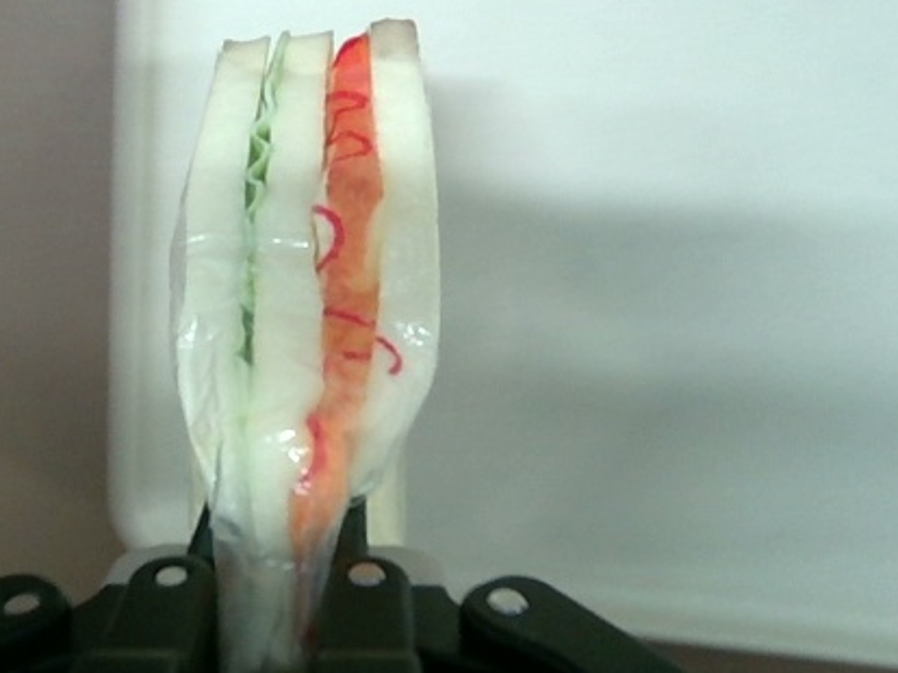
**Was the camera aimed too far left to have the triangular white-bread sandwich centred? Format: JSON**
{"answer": "no"}

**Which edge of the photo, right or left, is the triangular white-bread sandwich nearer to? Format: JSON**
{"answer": "left"}

